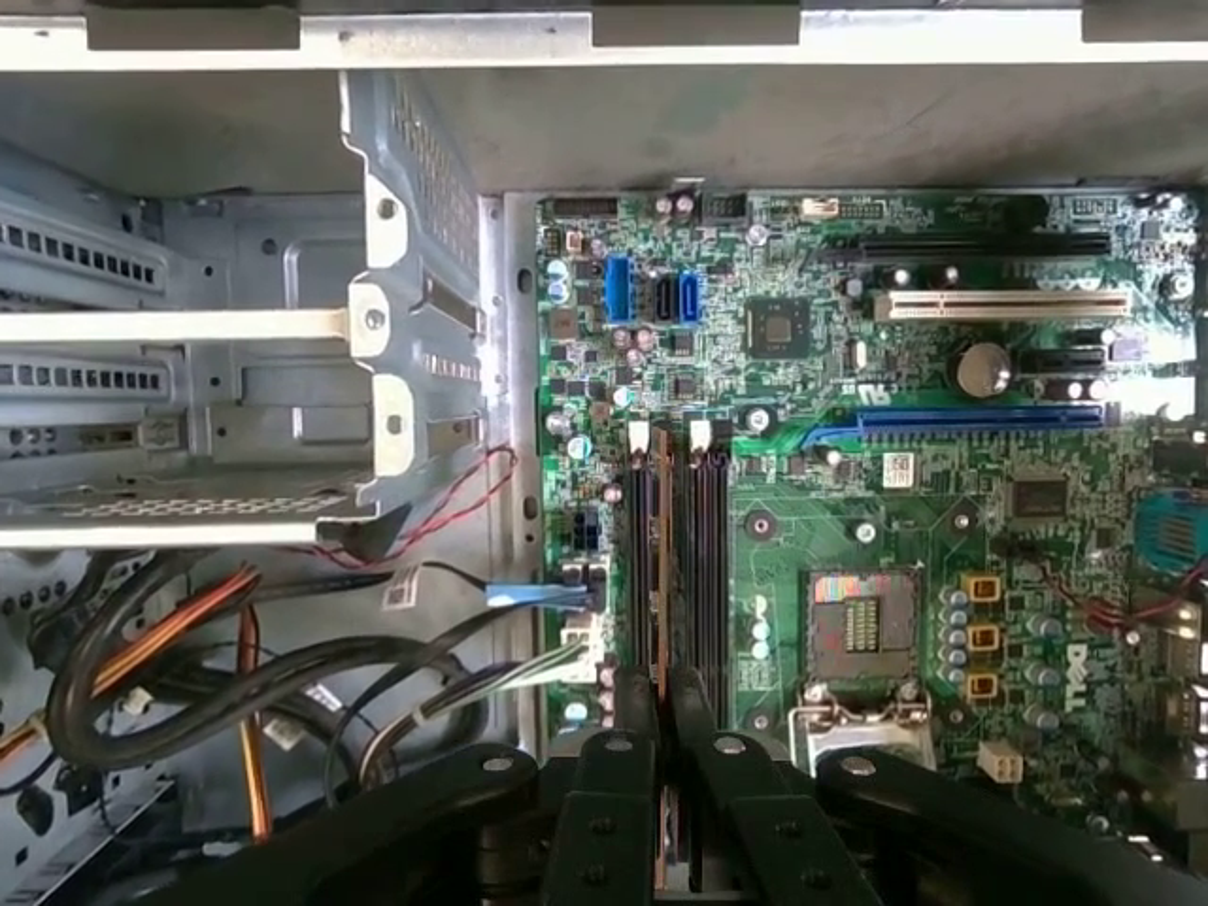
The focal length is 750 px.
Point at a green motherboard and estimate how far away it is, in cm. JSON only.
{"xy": [920, 387], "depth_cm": 27.3}
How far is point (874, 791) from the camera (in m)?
0.100
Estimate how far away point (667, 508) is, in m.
0.268
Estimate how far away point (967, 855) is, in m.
0.088
